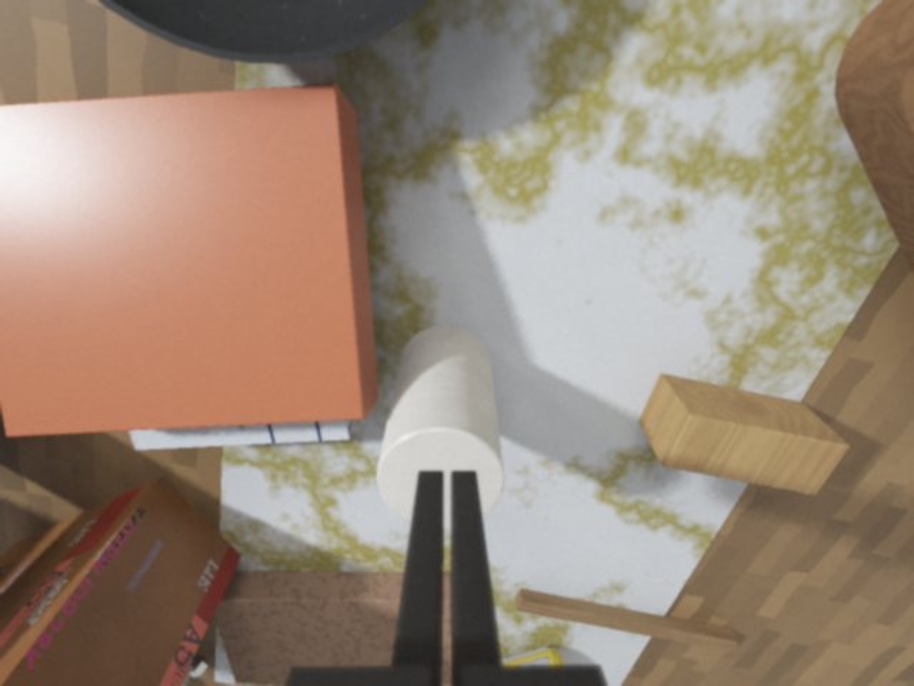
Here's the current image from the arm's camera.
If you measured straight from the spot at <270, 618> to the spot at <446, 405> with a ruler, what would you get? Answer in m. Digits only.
0.190
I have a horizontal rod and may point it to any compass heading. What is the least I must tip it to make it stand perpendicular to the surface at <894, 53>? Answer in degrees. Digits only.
0
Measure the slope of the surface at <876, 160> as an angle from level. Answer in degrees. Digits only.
90
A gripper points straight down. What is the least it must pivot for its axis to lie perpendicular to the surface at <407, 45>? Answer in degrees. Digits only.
0
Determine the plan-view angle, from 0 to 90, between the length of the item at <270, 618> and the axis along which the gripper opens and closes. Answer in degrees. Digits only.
0
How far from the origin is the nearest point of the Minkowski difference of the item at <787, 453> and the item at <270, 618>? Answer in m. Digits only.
0.130
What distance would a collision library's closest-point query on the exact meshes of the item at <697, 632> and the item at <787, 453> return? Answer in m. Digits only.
0.121
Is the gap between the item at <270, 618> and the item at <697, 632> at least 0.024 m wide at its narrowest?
Yep.
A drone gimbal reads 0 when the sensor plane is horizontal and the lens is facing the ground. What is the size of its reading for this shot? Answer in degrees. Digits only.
26
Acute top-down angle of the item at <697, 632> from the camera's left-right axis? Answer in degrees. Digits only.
16
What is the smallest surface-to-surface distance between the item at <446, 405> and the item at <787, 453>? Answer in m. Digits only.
0.072
